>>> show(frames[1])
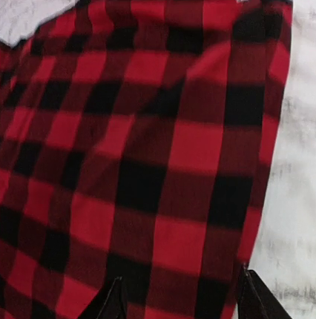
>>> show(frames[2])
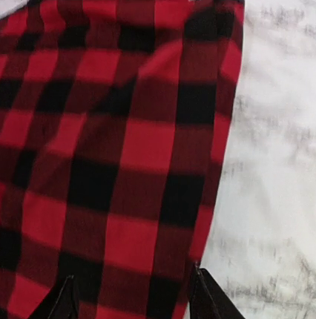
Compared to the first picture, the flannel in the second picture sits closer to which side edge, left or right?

left

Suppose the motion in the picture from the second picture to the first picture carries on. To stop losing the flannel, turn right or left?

right

